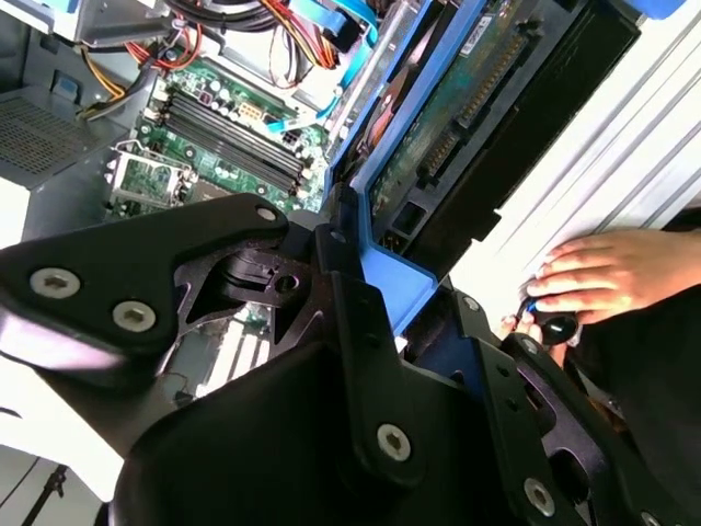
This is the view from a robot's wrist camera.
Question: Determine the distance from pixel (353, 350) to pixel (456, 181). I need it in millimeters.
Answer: Close to 64 mm.

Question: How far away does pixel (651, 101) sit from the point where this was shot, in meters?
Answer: The depth is 0.399 m.

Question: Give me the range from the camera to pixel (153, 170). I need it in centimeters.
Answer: That's 41.9 cm.

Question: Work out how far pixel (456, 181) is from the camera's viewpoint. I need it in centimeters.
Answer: It's 12.1 cm away.

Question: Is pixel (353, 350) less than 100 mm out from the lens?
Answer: yep

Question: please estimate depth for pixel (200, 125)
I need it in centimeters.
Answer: It's about 39.2 cm away.

